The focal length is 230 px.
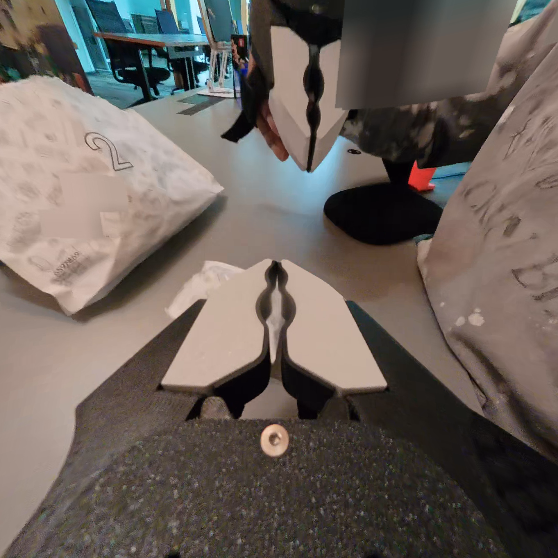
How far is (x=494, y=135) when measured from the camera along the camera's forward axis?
23.2 centimetres

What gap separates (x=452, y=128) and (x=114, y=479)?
44.1cm

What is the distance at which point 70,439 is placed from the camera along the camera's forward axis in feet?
0.472

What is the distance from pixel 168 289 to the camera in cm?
23.2

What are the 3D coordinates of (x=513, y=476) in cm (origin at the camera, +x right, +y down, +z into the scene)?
(13.3, 11.2, 13.3)

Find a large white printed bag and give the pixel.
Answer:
(75, 187)

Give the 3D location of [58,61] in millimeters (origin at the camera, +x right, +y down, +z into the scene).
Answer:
(-365, -360, 388)

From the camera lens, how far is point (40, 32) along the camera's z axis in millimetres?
360

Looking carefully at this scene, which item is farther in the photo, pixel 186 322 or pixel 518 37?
pixel 518 37

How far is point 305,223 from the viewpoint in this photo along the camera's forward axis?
1.098 ft

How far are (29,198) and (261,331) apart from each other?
0.243m

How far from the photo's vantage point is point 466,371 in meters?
0.196

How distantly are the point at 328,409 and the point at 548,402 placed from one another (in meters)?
0.189

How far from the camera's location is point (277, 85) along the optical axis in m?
0.159

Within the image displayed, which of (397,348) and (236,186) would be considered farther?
(236,186)

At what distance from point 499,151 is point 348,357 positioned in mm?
281

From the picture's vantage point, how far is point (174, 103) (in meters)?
0.840

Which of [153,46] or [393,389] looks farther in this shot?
[153,46]
